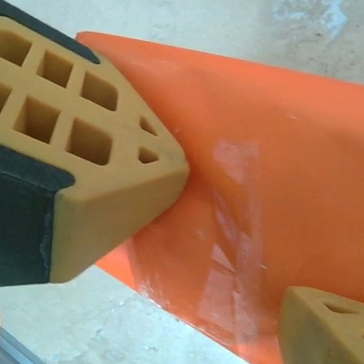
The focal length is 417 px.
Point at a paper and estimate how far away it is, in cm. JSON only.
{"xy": [329, 180], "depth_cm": 9.0}
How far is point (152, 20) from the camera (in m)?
0.30
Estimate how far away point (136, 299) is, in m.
0.29
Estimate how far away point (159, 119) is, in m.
0.11
